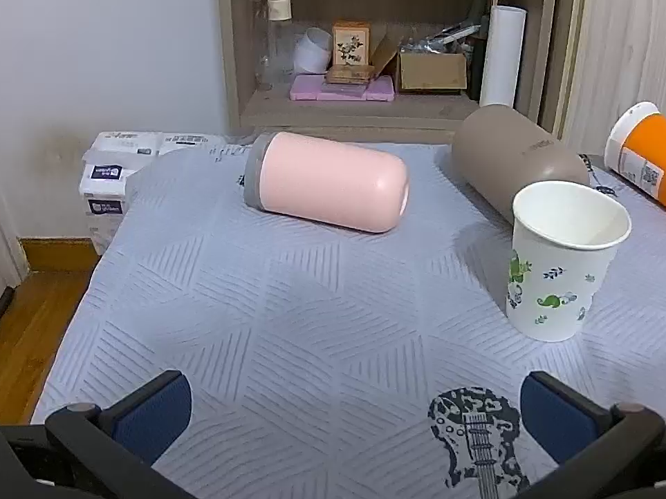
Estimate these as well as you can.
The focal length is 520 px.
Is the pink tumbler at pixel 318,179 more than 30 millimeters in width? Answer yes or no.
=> yes
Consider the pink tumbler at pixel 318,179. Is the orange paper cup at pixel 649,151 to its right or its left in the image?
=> right
